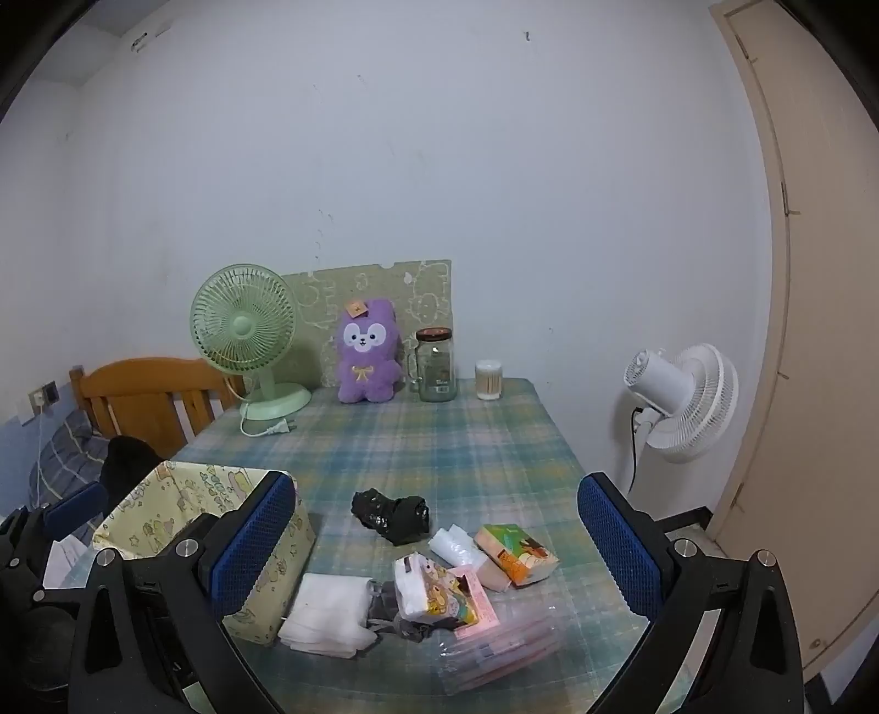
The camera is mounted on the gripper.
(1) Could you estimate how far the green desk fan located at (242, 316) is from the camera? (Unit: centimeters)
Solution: Close to 53.1 centimeters.
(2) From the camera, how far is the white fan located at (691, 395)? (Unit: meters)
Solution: 0.584 meters, roughly.
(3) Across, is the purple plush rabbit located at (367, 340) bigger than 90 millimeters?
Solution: Yes
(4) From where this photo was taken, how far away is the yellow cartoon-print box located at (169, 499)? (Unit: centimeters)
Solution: 29.8 centimeters.
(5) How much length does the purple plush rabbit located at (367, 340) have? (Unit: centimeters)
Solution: Maybe 22.0 centimeters.
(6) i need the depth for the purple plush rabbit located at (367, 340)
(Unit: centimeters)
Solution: 68.3 centimeters.
